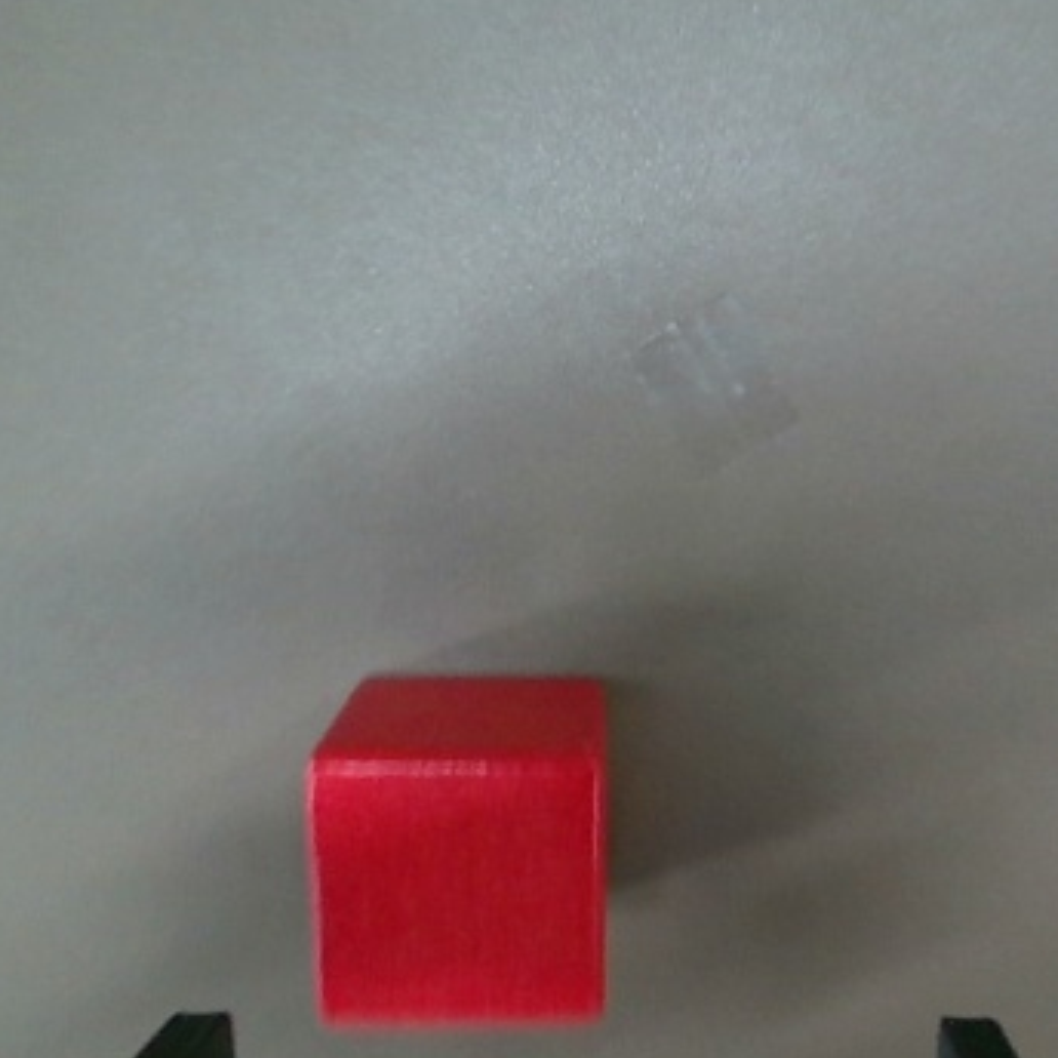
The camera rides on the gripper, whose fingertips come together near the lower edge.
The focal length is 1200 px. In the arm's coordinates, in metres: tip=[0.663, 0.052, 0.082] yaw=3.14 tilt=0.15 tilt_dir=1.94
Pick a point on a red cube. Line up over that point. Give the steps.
Red cube: pixel (456, 847)
Going straight down, the gripper lands at: (590, 906)
Error right in the image ≈ -0.022 m
Error up in the image ≈ 0.011 m
Image right, in the arm's axes = (cos(yaw), sin(yaw)) = (cos(3.14), sin(3.14)) = (-1.000, 0.002)
Image up, in the arm's axes = (-sin(yaw), cos(yaw)) = (-0.002, -1.000)
Move = error right * image right + error up * image up = -0.022 * (-1.000, 0.002) + 0.011 * (-0.002, -1.000) = (0.022, -0.011) m
Goal = tip + move = (0.663, 0.052) + (0.022, -0.011) = (0.685, 0.041) m
Distance to move = sqrt(0.022^2 + (-0.011)^2) = 0.025 m
Lined up already (within 0.02 m)? 0.025 >= 0.02, so no
